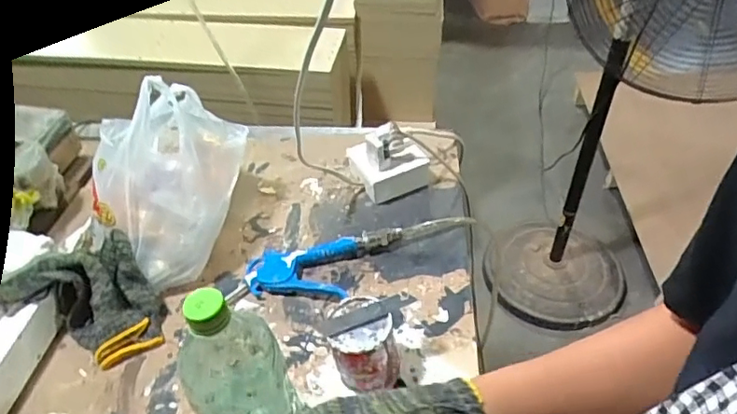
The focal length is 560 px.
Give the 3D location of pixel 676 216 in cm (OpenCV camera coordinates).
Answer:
(100.1, 3.2, 181.8)

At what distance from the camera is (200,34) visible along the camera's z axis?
1.211 metres

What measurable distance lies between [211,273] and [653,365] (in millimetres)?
540

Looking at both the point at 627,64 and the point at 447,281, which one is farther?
the point at 627,64

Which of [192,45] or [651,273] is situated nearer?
[192,45]

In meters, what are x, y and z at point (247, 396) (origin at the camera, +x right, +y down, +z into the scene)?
(-0.092, 0.144, 0.426)

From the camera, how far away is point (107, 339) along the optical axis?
628mm

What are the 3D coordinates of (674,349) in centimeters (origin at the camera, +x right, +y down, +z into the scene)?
(20.1, 9.3, 36.8)

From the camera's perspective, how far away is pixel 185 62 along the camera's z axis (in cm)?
130.0

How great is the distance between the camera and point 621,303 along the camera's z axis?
176.8 cm

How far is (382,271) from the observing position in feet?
2.279

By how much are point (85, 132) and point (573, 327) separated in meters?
1.424

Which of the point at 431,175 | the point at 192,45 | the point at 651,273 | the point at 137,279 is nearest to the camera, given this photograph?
the point at 137,279

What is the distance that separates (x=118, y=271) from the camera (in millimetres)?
684

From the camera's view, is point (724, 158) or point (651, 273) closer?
point (651, 273)

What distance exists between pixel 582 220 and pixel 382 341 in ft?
6.124

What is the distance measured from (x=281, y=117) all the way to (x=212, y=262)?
2.327 ft

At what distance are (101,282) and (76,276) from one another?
28mm

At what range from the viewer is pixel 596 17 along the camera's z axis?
115.3 centimetres

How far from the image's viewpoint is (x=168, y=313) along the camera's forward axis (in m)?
0.691

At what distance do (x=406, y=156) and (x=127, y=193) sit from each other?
1.217ft

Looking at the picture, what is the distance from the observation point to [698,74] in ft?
3.933

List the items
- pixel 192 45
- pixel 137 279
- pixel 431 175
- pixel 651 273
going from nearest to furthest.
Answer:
pixel 137 279
pixel 431 175
pixel 192 45
pixel 651 273
